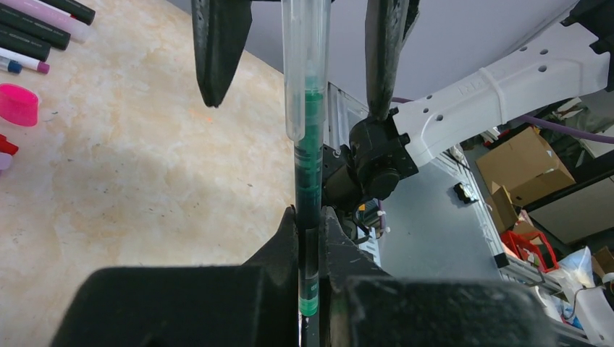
Seen from the camera, point column 95, row 242 lies at a depth of 25.6 cm.
The camera sees point column 592, row 166 at a depth of 300.3 cm.
The straight-line distance between point column 414, row 44 and point column 431, row 212 is 34.3 cm.
The scene depth at point column 204, row 152 is 37.7 cm.
Ranking point column 253, row 278 and point column 569, row 38 by depth, the farther comes out as point column 569, row 38.
